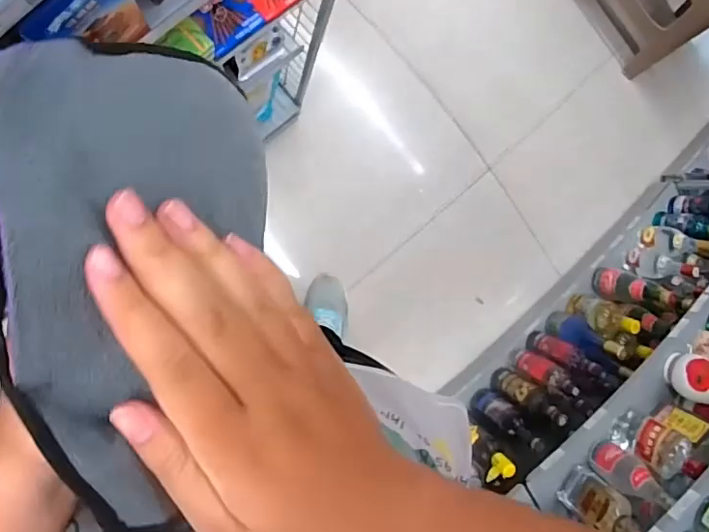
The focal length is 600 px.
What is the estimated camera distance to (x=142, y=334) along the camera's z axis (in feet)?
0.64

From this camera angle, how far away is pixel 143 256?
0.20m

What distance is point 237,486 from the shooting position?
211mm

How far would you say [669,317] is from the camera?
143.2 centimetres

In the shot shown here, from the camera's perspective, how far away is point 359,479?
0.23 meters

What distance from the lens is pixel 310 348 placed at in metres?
0.24

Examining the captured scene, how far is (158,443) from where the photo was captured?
0.688 feet

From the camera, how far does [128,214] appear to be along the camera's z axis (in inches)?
7.64

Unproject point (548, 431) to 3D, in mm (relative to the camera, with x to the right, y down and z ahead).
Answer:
(457, 352, 1264)

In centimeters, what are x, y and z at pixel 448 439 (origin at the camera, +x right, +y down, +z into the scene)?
(8.9, 14.9, 51.0)

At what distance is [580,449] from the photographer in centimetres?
111.2
